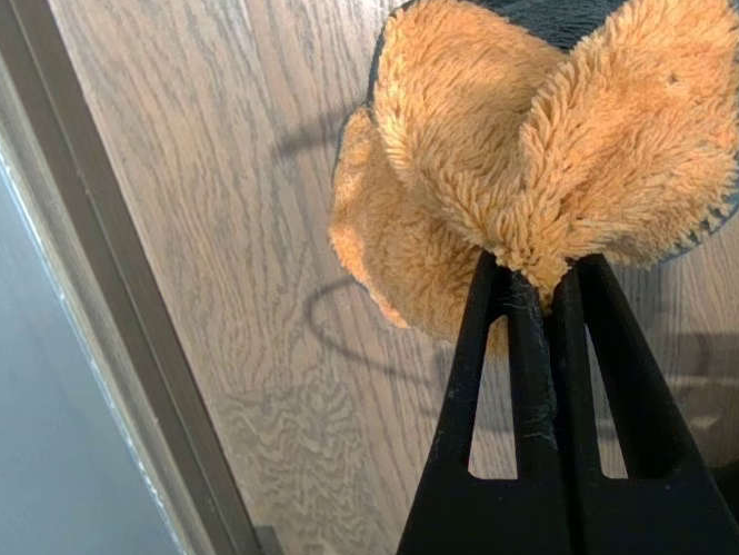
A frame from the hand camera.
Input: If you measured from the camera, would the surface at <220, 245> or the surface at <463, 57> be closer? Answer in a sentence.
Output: Out of the surface at <220, 245> and the surface at <463, 57>, closest to the camera is the surface at <463, 57>.
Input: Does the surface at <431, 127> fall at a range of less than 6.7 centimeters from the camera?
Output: No.
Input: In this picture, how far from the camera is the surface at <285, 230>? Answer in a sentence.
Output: The camera sees the surface at <285, 230> at a depth of 51.5 centimeters.
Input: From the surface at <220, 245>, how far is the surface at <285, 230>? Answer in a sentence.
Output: As the crow flies, the surface at <220, 245> to the surface at <285, 230> is 4.7 centimeters.
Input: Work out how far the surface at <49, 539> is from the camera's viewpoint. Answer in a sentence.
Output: The distance from the camera to the surface at <49, 539> is 44.8 centimeters.
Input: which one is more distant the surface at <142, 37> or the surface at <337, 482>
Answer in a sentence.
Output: Of the surface at <142, 37> and the surface at <337, 482>, the more remote from the camera is the surface at <337, 482>.
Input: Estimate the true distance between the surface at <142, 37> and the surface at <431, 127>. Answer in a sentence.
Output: The distance separating the surface at <142, 37> and the surface at <431, 127> is roughly 36.5 centimeters.
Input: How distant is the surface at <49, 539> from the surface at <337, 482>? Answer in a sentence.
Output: Between the surface at <337, 482> and the surface at <49, 539>, the distance is 23.3 centimeters.
